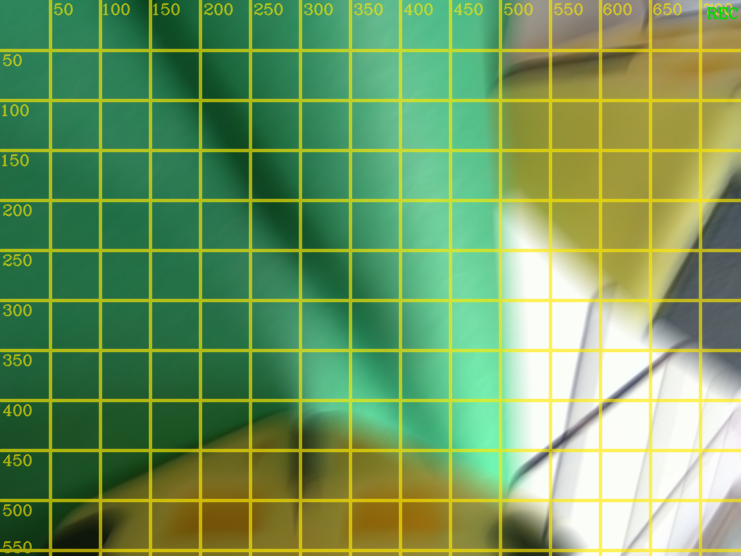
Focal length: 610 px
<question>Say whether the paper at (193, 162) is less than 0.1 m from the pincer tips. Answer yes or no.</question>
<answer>yes</answer>
